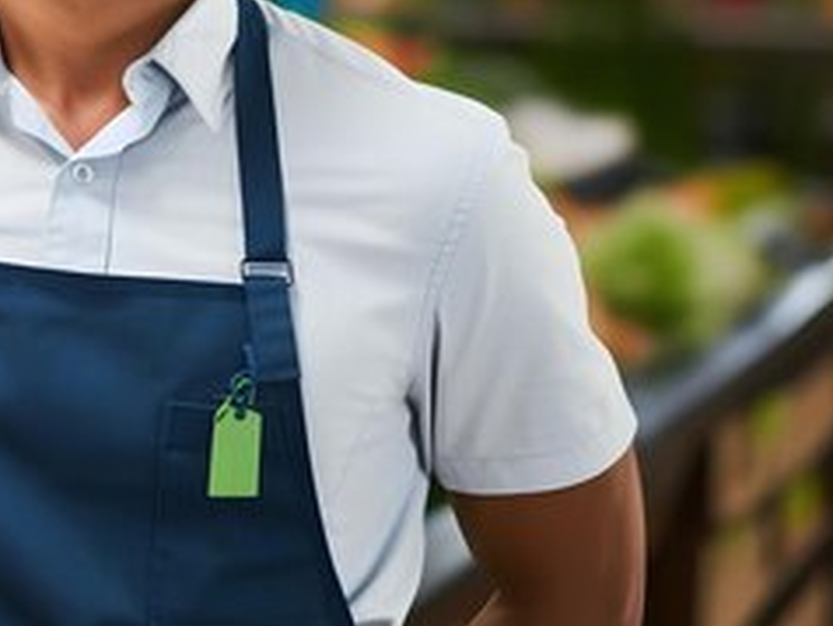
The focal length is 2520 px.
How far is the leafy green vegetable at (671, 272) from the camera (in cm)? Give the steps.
Edge pixels: (583, 270), (764, 270)
Real size: about 32.6 cm
Apparent size = 764 - 583 = 181 px
Distance from the camera = focal length * real size / apparent size = 2520 * 32.6 / 181 = 453.9 cm
